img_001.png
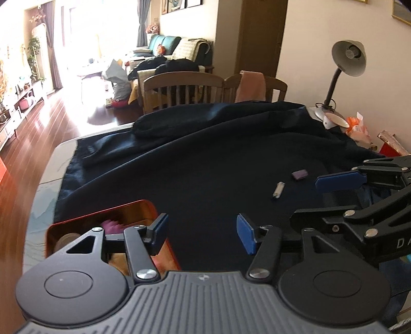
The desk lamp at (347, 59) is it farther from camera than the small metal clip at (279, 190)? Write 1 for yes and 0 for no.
1
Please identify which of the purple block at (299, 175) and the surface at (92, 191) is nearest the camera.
Depth-wise, of the purple block at (299, 175) and the surface at (92, 191), the nearer is the surface at (92, 191).
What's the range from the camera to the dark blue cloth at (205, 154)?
In camera coordinates, the dark blue cloth at (205, 154) has a depth of 43.9 centimetres.
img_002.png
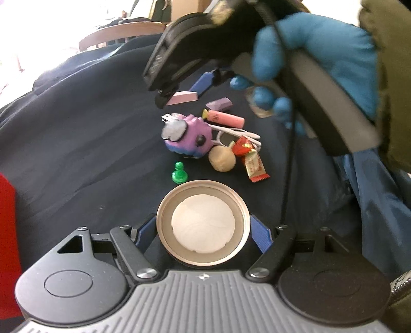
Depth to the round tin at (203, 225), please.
From the viewpoint of this photo, the round tin at (203, 225) is 14.5 centimetres away.
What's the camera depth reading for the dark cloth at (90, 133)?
The distance between the lens and the dark cloth at (90, 133) is 24.0 centimetres.
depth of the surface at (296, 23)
By my estimate, the surface at (296, 23) is 8.1 centimetres from the camera.
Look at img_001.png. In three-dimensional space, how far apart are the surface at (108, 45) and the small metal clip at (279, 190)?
The distance separating the surface at (108, 45) and the small metal clip at (279, 190) is roughly 473.5 centimetres.
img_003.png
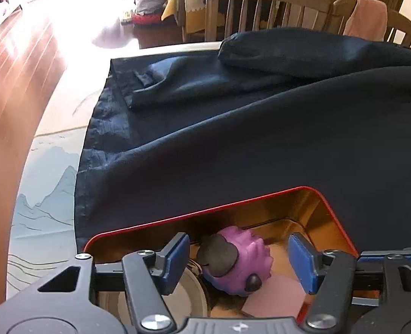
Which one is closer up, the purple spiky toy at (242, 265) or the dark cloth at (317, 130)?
Of the purple spiky toy at (242, 265) and the dark cloth at (317, 130), the one in front from the camera's view is the purple spiky toy.
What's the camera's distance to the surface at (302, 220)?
The z-distance from the camera to the surface at (302, 220) is 23.1 centimetres.
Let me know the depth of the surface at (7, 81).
The range from the camera to the surface at (7, 81) is 179.6 centimetres.
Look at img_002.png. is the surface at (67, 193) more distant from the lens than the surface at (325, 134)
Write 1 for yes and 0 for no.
1
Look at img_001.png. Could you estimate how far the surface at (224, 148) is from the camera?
The surface at (224, 148) sits 46.2 centimetres from the camera.
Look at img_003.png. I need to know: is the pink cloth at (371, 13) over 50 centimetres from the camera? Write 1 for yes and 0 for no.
1
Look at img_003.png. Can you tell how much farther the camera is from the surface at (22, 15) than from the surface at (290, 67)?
With the surface at (290, 67) set to zero depth, the surface at (22, 15) sits at 244.1 centimetres.
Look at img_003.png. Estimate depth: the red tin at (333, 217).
By my estimate, the red tin at (333, 217) is 19.4 centimetres from the camera.
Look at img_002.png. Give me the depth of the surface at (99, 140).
The distance from the camera to the surface at (99, 140) comes out to 23.4 centimetres.
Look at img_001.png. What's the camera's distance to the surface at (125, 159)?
The surface at (125, 159) lies at roughly 43.2 centimetres from the camera.
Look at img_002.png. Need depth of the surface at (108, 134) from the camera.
By my estimate, the surface at (108, 134) is 24.2 centimetres from the camera.
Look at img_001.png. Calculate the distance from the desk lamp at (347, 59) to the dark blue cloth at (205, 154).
The actual distance between the desk lamp at (347, 59) and the dark blue cloth at (205, 154) is close to 62.3 centimetres.
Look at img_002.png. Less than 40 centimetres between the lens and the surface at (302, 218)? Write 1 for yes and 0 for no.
1
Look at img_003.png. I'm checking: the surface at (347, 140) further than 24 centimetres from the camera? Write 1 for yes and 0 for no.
1
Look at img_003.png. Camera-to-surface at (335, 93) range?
The surface at (335, 93) appears at a camera distance of 33.4 centimetres.
